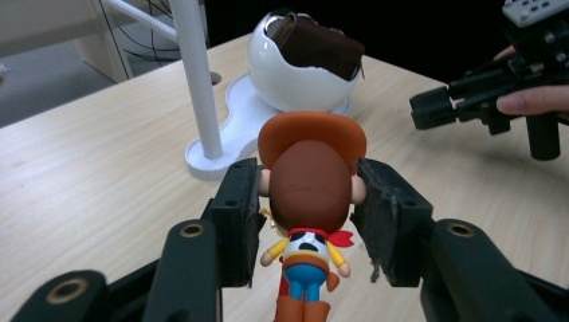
What depth would a depth sensor at the camera report for the surface at (255, 19)? A rough figure will do. Use a full sentence.
The surface at (255, 19) sits 141 centimetres from the camera.
Compared with the surface at (126, 290), is the surface at (462, 94) closer to the camera?
No.
The surface at (548, 153) — depth? A rough figure will do. Use a full sentence.
The depth at the surface at (548, 153) is 29 centimetres.
The surface at (522, 255) closer than 40 centimetres to the lens?
Yes.
